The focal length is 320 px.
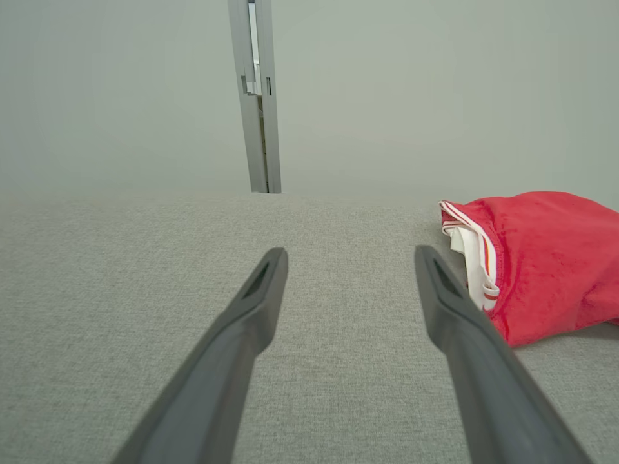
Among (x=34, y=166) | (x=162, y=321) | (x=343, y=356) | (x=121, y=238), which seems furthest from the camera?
(x=34, y=166)

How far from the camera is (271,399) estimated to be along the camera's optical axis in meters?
0.206

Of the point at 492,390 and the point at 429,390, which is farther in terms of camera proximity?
the point at 429,390

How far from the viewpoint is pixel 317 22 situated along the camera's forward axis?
24.26 inches

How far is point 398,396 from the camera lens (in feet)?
0.675

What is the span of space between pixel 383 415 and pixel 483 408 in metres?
0.161

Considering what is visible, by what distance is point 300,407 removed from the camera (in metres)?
0.202

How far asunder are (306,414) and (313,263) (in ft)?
0.478

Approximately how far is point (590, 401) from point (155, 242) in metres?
0.407

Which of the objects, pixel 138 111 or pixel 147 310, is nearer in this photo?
pixel 147 310

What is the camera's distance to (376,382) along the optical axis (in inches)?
8.43

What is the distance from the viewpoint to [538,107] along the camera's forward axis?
25.33 inches

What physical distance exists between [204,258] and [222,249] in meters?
0.021

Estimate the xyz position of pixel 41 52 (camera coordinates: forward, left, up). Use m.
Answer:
(0.695, 0.575, 0.385)

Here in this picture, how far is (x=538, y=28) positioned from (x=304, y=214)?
617 millimetres

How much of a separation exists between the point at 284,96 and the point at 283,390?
630mm

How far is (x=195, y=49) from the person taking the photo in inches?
26.14

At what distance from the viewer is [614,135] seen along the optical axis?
649 mm

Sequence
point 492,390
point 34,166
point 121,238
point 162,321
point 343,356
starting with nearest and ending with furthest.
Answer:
point 492,390, point 343,356, point 162,321, point 121,238, point 34,166

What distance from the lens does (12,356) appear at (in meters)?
0.236

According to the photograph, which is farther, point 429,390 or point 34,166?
point 34,166

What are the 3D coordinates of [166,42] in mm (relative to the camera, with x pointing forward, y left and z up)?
(662, 294, 388)

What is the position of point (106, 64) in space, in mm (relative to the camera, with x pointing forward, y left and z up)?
(695, 433, 358)
